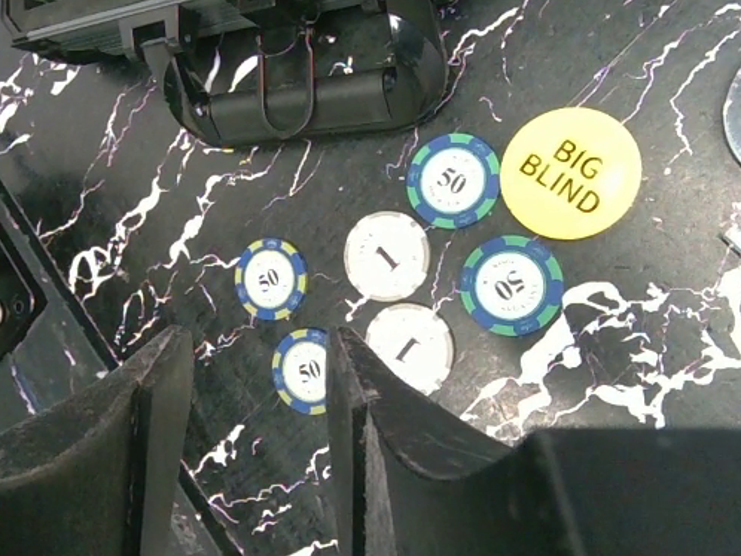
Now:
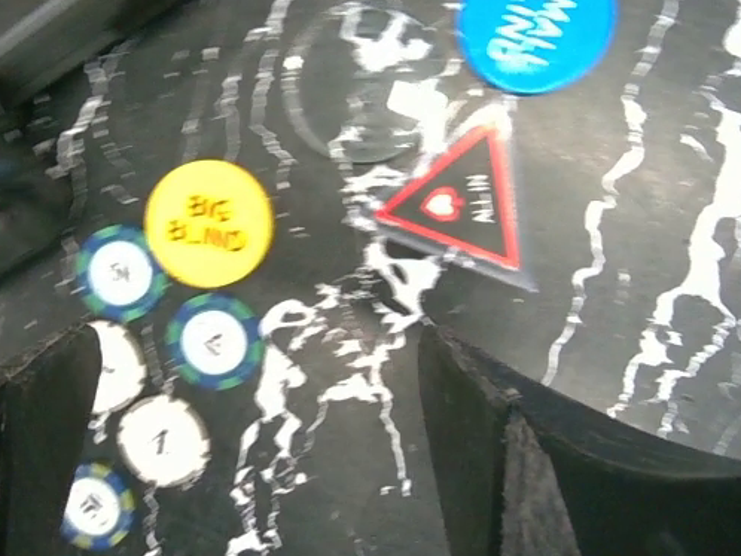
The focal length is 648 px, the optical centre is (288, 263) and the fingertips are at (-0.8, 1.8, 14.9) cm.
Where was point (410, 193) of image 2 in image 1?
out of view
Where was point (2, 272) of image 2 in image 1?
[341, 131]
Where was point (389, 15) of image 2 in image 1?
out of view
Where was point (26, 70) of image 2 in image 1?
out of view
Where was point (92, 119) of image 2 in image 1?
[500, 28]
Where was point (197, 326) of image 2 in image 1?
[500, 263]
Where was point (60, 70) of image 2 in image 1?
out of view
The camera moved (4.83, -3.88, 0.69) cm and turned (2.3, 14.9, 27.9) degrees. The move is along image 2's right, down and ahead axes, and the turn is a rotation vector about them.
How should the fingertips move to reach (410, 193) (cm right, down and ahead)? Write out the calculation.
Match in image 1: out of view, so can't triangulate
Depth by eye ≈ 24.1 cm
Right of the camera = (x - centre x) × depth / focal length = (410 - 288) × 24.1 / 648 = 4.5 cm
Down from the camera = (y - centre y) × depth / focal length = (193 - 263) × 24.1 / 648 = -2.6 cm
Offset = (right, down, depth) - fingertips = (4.5, -2.6, 24.1) - (-0.8, 1.8, 14.9) = (5.3, -4.4, 9.2) cm
Would the fingertips close on that exact spot? no
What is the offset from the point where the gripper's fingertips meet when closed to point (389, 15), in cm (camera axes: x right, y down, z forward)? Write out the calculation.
Match in image 1: out of view, so can't triangulate
Depth by eye ≈ 23.4 cm
Right of the camera = (x - centre x) × depth / focal length = (389 - 288) × 23.4 / 648 = 3.6 cm
Down from the camera = (y - centre y) × depth / focal length = (15 - 263) × 23.4 / 648 = -9.0 cm
Offset = (right, down, depth) - fingertips = (3.6, -9.0, 23.4) - (-0.8, 1.8, 14.9) = (4.4, -10.8, 8.5) cm
Would the fingertips close on that exact spot? no
